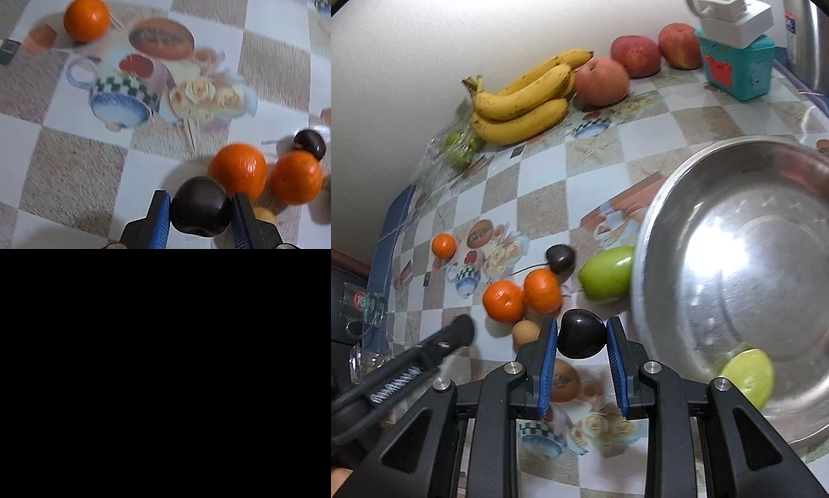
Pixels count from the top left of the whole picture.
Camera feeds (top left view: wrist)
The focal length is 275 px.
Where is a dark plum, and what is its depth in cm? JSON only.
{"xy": [200, 214], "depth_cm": 11.6}
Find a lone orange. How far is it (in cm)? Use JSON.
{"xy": [86, 19], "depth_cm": 17.7}
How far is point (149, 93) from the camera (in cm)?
19.6
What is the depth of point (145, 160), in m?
0.181
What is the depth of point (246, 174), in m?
0.155
